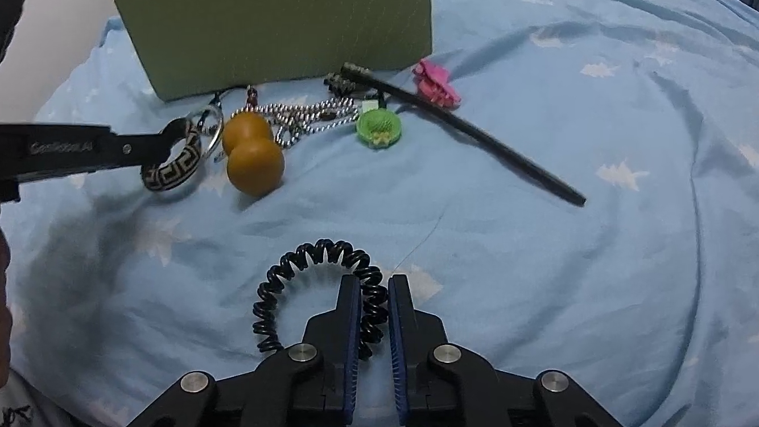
the small green charm depth (from camera) (inches): 7.3
object width the small green charm (inches): 1.0
the long black hair stick depth from viewpoint (inches): 8.9
the small green charm at pixel [376, 127] / the pink clip at pixel [430, 78] distance (inches): 2.0
